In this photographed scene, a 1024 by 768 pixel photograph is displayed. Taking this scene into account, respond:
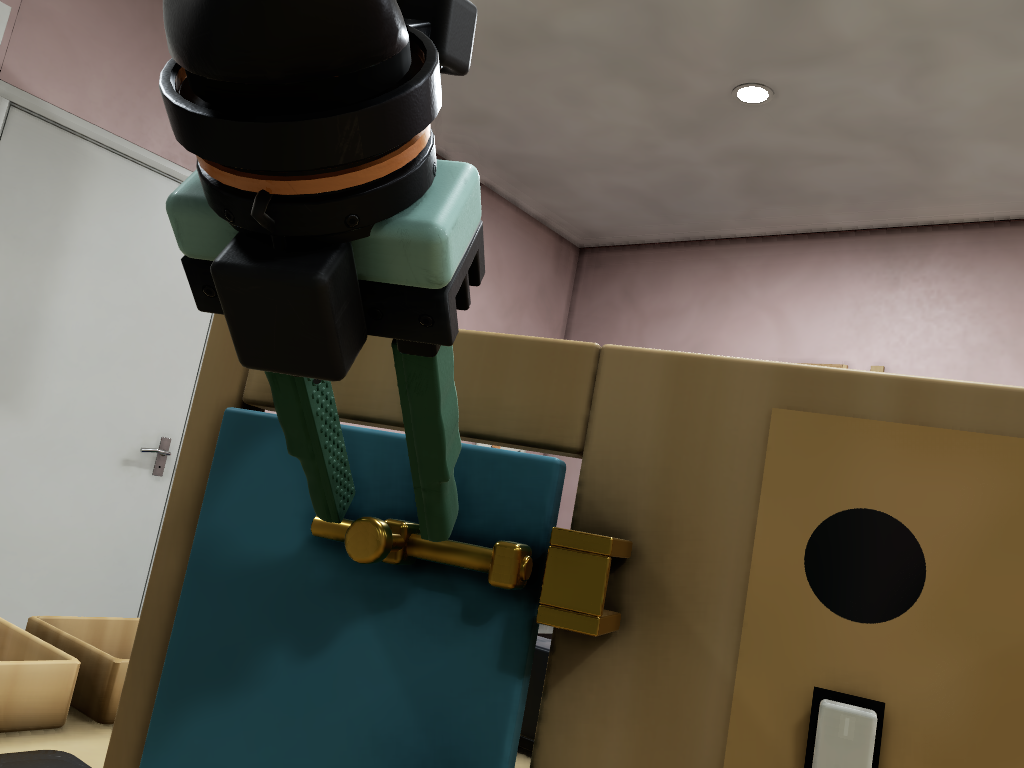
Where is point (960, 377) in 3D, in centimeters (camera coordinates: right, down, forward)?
(204.5, -3.0, 385.0)

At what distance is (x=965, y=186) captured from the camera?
3642 millimetres

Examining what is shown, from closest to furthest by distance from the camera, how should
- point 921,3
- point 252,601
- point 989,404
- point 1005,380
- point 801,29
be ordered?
point 989,404 < point 252,601 < point 921,3 < point 801,29 < point 1005,380

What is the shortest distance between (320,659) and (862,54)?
3.067 m

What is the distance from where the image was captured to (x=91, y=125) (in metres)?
2.968

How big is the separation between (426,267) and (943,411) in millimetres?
212

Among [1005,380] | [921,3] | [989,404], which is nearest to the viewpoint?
[989,404]

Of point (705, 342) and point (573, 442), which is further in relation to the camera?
point (705, 342)

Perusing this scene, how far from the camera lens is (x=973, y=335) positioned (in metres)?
3.858

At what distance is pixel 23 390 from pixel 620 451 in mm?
3015

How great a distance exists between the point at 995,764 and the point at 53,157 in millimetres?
3255

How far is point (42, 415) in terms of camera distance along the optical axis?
9.515 ft

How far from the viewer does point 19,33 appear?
2.775 meters

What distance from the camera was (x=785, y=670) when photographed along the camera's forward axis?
0.316 meters

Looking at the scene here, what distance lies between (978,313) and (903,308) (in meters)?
0.325

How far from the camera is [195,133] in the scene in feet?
0.647

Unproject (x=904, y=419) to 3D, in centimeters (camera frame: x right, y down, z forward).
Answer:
(15.0, 1.4, 32.2)

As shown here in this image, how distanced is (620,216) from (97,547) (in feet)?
10.101

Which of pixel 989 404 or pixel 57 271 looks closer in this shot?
pixel 989 404

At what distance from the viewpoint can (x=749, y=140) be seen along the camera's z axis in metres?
3.592

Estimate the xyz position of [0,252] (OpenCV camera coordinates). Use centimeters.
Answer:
(-168.1, -43.2, 277.5)

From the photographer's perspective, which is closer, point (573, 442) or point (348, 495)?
point (348, 495)

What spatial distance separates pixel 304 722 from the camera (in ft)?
1.179
